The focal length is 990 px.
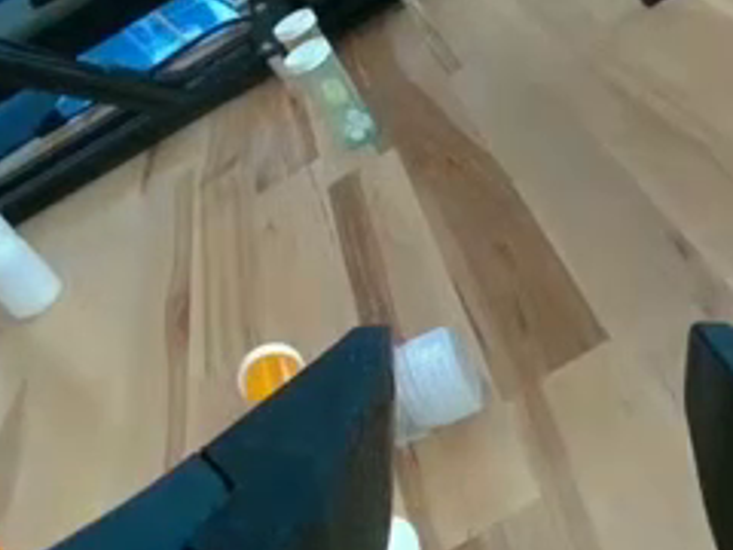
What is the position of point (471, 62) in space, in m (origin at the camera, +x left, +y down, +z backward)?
(-0.063, -0.126, -0.576)

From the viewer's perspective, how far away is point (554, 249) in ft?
1.299

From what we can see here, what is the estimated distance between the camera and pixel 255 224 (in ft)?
1.846

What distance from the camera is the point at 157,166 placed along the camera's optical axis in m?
0.714

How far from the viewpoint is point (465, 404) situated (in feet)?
1.148

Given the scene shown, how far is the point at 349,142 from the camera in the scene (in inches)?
22.83

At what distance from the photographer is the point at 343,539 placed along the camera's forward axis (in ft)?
0.262

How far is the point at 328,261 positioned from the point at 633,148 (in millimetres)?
158

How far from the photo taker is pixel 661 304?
34.0 centimetres

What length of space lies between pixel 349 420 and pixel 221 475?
0.013 meters

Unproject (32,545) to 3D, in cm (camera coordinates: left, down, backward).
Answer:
(13.7, 11.1, -43.6)

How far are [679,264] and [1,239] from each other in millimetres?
413

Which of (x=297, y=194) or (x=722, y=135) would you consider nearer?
(x=722, y=135)

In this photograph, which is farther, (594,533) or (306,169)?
(306,169)

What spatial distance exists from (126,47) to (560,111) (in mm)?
763

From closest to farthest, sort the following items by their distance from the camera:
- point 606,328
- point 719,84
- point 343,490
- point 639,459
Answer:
point 343,490
point 639,459
point 606,328
point 719,84

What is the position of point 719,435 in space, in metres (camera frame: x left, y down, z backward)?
(-0.034, 0.015, -0.094)

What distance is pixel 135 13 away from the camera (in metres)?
1.083

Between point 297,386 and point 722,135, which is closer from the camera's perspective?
point 297,386

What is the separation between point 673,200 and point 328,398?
0.318 meters

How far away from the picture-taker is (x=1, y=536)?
456 millimetres

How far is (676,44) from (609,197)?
11.3 centimetres

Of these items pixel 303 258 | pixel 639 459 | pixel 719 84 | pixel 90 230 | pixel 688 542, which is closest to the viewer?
pixel 688 542
